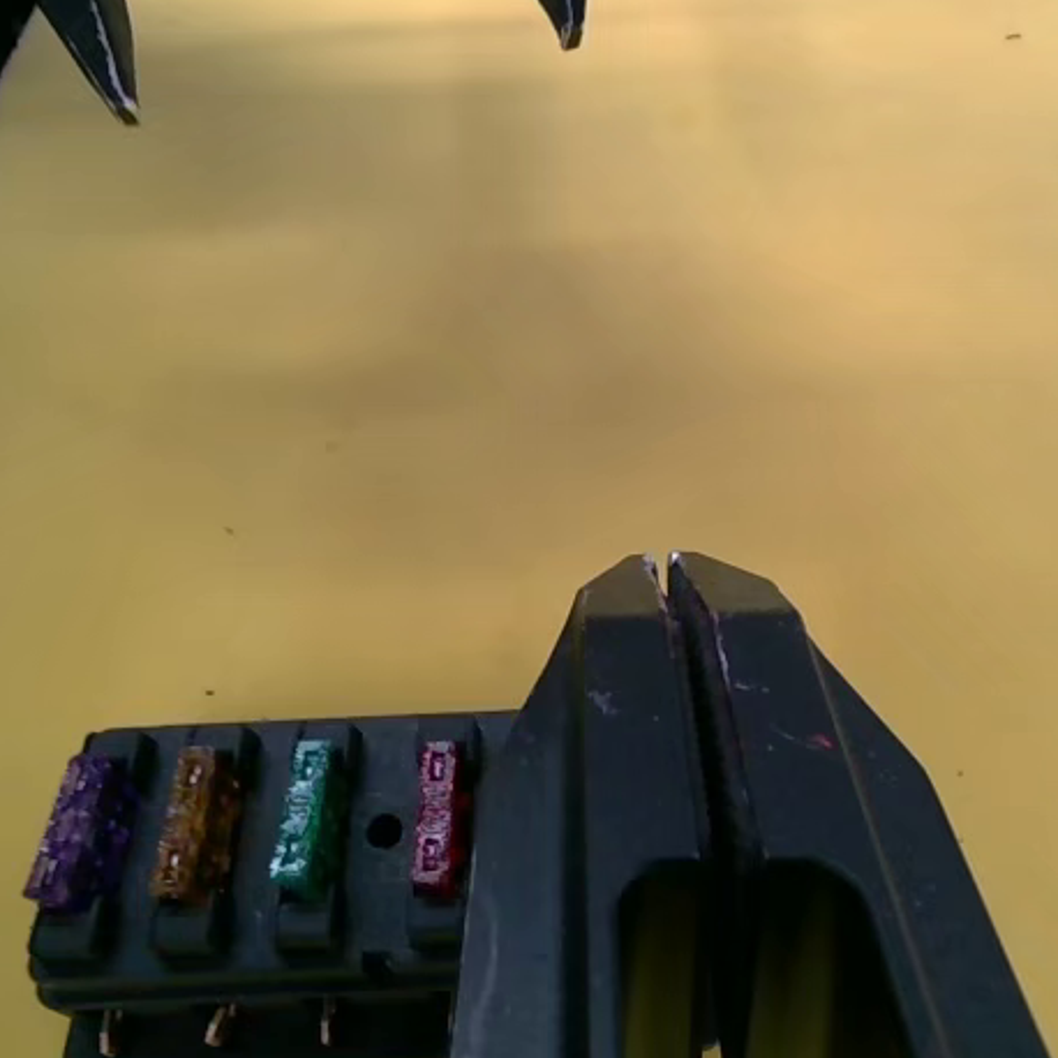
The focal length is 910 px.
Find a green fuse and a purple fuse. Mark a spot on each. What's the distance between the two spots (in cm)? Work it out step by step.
Green fuse: pixel (303, 862), depth ≈ 11.9 cm
Purple fuse: pixel (88, 832), depth ≈ 12.3 cm
Difference in the image plane ≈ 3.1 cm
Depth difference = 12.3 − 11.9 = 0.4 cm
Straight-line distance = √(difference in the image plane² + depth difference²) = √(3.1² + 0.4²) = 3.1 cm
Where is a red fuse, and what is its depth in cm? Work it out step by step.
Location: (442, 832)
Opposite edges: (437, 900), (447, 743)
Size in the image = √((447 − 437)² + (900 − 743)²) = 157 px
True size ≈ 2.1 cm
Depth = focal length × true size / size in the image = 910 × 2.1 / 157 = 12.2 cm
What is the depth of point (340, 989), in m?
0.122
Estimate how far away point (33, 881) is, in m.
0.117
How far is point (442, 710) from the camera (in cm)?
16.2
